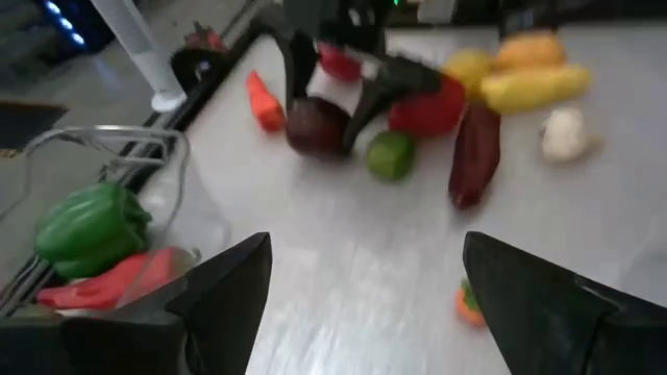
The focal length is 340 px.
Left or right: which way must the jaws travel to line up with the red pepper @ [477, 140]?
Right, judging by the image.
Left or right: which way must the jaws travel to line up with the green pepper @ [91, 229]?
Left, judging by the image.
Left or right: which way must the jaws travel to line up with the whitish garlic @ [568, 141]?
Right, judging by the image.
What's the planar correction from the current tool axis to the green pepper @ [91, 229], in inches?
Move the gripper 8.7 in left and 2.9 in down.
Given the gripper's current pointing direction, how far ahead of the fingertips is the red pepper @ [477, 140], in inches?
About 8.5 in, forward only.
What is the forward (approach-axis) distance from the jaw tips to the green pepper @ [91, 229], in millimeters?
Looks like 160 mm.
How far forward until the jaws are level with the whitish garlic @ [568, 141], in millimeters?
199 mm ahead.
